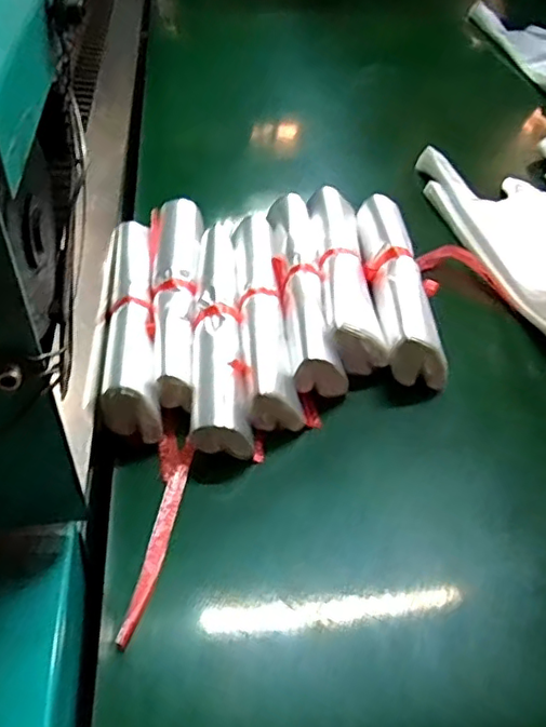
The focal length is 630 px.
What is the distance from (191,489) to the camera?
1.535 ft

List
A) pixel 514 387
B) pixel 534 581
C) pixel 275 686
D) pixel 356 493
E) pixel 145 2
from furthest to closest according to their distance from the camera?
pixel 145 2 → pixel 514 387 → pixel 356 493 → pixel 534 581 → pixel 275 686

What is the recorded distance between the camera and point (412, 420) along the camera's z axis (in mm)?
526

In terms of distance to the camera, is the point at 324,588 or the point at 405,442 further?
the point at 405,442

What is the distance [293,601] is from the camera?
1.398 feet

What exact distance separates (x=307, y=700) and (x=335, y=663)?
27 mm

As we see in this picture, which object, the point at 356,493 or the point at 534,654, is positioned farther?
the point at 356,493

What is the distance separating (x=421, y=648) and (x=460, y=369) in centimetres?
23.9

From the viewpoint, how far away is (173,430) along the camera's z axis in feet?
1.612

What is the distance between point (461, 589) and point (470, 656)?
42mm

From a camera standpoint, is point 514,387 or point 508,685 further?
point 514,387

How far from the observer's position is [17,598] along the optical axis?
1.076 ft

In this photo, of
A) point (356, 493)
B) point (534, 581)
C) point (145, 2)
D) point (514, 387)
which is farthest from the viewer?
point (145, 2)

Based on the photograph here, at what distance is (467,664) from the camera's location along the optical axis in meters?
0.405

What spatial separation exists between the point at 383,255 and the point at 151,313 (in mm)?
216

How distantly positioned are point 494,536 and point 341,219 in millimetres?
323

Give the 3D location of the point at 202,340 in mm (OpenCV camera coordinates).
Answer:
(-55, -18, 489)

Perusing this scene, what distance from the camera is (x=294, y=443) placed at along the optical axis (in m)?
0.500

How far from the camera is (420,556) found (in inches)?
17.89

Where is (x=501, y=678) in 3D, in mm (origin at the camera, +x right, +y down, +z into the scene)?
(140, 192, 399)

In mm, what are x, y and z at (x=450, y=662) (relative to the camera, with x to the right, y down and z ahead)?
(111, 186, 406)

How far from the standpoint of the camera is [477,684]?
39.8cm

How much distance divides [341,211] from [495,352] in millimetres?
205
